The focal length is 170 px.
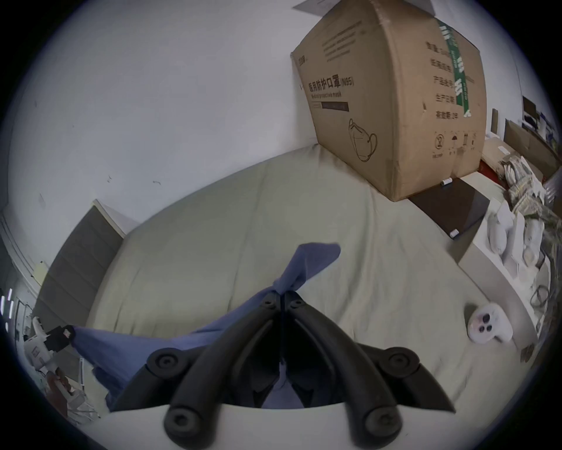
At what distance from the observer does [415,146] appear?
254 millimetres

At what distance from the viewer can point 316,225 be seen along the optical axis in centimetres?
36.8

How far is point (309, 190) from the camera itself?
18.87 inches

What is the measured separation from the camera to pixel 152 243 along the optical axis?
0.58 meters

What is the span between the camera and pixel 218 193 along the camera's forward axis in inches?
26.84

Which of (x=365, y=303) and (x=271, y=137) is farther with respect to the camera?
(x=271, y=137)

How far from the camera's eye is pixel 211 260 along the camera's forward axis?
39.0 centimetres

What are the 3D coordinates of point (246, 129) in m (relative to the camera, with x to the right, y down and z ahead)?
(-0.164, -0.462, 0.708)

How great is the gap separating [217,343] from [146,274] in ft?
1.95

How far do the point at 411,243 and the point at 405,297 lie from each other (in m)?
0.11

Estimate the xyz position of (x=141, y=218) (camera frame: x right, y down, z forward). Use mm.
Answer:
(-961, -48, 880)

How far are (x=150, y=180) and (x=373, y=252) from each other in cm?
108.8

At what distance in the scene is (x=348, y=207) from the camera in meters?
0.38

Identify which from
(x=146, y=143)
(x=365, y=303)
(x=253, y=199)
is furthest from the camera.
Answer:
(x=146, y=143)

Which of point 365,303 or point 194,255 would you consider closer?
point 365,303

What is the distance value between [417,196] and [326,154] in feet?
1.37

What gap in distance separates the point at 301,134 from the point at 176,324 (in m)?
0.90

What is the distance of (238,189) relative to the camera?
25.08 inches

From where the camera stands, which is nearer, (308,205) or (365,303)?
(365,303)

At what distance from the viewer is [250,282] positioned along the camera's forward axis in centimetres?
31.1

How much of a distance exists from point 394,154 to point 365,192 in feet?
0.44

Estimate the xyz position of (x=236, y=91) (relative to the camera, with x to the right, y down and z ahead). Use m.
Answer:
(-0.201, -0.610, 0.579)

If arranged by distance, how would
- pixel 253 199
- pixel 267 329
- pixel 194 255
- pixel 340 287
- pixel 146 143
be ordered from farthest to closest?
pixel 146 143 > pixel 253 199 > pixel 194 255 > pixel 340 287 > pixel 267 329
